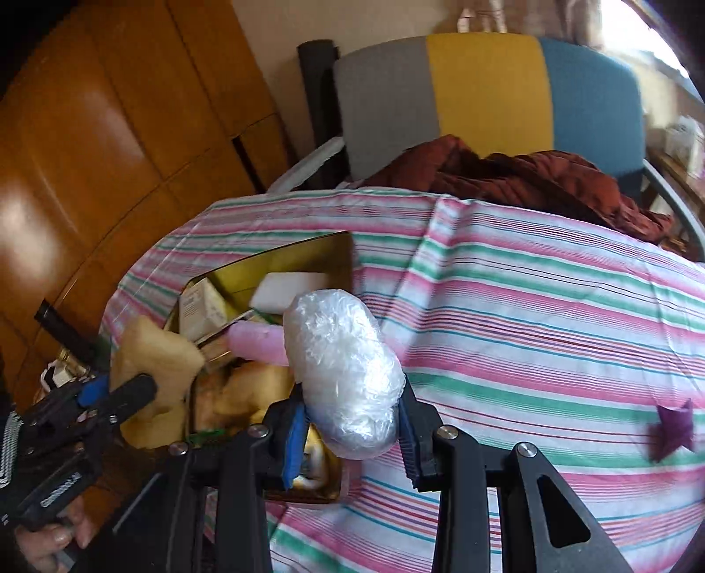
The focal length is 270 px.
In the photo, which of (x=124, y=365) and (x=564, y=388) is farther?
(x=564, y=388)

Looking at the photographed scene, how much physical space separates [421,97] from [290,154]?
0.878 meters

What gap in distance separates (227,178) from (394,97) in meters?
0.784

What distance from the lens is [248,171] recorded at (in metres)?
1.127

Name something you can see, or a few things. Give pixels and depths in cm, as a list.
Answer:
- striped tablecloth (551,309): 22.9 cm
- pink roll (260,344): 23.6 cm
- gold tin box (282,260): 35.1 cm

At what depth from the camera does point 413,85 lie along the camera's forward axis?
65.2cm

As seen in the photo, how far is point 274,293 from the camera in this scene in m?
0.329

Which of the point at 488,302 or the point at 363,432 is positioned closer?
the point at 363,432

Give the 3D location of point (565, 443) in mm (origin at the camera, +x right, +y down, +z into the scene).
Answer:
(176, 110, 149)

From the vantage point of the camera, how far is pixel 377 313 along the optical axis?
0.943ft

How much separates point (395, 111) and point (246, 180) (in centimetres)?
75.8

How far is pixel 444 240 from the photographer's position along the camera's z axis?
34.7cm

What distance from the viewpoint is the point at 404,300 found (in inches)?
11.44

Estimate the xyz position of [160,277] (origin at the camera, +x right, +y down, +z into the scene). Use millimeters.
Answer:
(-482, -79, 564)

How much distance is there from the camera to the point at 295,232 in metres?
0.458

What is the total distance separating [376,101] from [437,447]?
1030 millimetres

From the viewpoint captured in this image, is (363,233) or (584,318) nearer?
(584,318)

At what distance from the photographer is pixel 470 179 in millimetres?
441
